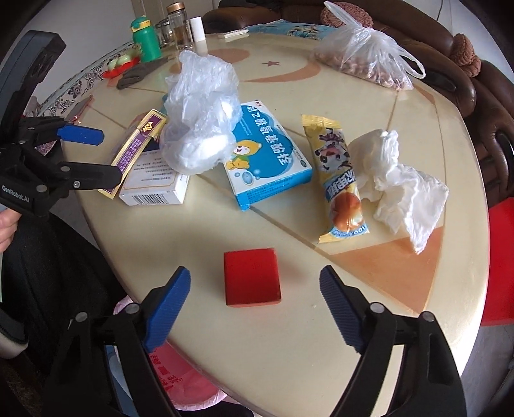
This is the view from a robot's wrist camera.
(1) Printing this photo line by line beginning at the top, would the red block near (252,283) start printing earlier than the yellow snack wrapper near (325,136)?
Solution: no
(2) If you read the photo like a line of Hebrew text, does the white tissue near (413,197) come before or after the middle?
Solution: before
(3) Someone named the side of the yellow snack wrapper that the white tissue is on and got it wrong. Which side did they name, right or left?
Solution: left
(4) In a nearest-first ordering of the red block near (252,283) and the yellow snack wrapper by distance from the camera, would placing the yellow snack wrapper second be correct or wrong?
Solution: correct
